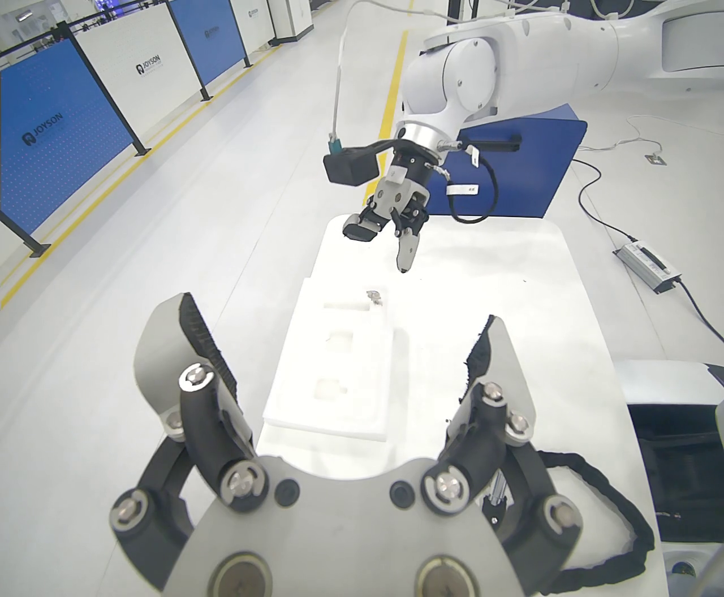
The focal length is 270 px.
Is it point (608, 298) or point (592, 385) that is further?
point (608, 298)

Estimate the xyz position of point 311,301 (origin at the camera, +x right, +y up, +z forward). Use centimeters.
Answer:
(-7.4, 0.3, 57.1)

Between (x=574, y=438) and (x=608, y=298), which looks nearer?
(x=574, y=438)

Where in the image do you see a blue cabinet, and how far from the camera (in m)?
[543, 163], 0.618 m

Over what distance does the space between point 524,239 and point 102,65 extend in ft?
11.888

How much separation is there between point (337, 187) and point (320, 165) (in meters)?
0.350

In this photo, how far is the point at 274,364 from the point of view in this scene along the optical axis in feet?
4.032

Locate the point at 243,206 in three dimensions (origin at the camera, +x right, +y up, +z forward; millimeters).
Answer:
(-747, 705, 1946)

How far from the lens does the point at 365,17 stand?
5.358 meters

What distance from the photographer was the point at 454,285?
0.593 meters

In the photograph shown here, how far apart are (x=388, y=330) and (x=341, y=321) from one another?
95mm

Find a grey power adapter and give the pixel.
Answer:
(651, 262)

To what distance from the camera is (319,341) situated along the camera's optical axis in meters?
0.516

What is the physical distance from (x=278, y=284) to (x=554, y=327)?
4.156 feet

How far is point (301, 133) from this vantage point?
2.502m

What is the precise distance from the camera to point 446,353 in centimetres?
50.5

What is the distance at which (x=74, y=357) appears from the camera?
53.03 inches

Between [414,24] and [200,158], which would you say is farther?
[414,24]

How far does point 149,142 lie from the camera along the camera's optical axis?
114.41 inches
